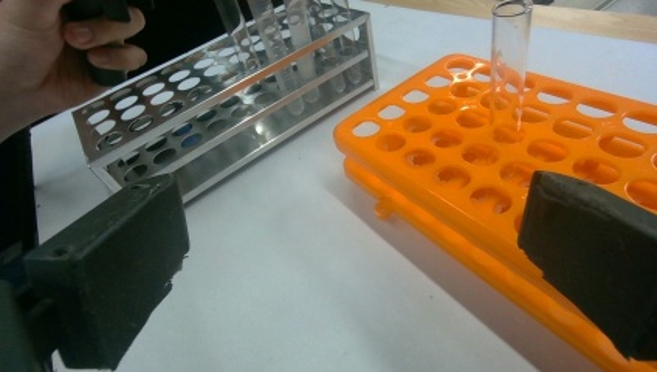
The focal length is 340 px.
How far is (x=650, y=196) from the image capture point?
142 millimetres

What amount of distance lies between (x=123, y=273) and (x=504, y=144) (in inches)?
7.09

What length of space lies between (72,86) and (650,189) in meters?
0.380

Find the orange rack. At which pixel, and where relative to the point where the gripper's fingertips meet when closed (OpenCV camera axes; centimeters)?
(496, 146), offset (8.1, -2.8, 6.7)

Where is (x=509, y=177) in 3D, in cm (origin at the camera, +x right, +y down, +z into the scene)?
(8.9, -0.4, 16.6)

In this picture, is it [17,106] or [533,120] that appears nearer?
[533,120]

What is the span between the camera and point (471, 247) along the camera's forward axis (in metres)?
0.167

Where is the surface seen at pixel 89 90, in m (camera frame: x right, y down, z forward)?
(-0.200, -0.080, 0.280)

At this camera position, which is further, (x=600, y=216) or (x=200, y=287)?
(x=200, y=287)

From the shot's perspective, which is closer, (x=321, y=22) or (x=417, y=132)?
(x=417, y=132)

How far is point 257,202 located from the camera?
0.857 ft

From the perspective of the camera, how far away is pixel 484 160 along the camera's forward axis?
0.590 feet

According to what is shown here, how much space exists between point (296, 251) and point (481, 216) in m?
0.117

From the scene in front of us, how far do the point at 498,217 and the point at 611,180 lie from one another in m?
0.055

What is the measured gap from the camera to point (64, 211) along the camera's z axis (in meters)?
0.307

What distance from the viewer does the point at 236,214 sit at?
0.256 meters

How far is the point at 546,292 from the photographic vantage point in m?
0.133

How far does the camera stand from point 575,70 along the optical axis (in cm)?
28.8
